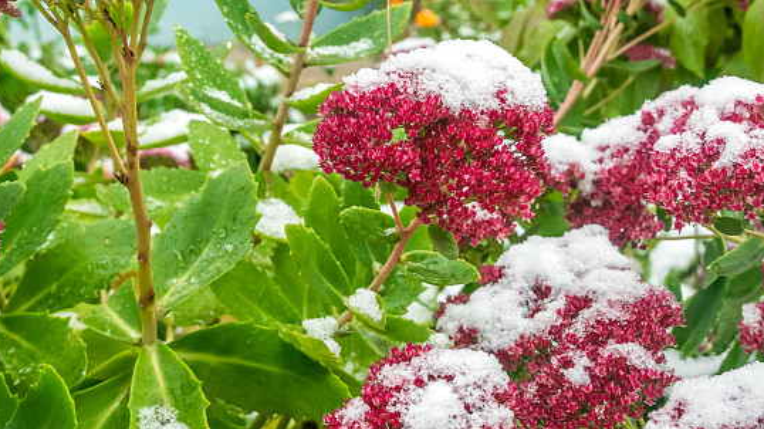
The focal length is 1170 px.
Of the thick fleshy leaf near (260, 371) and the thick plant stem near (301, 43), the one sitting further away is the thick plant stem.
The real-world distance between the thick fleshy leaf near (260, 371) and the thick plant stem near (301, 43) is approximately 176 millimetres.
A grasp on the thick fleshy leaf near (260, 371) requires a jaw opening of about 35 millimetres.
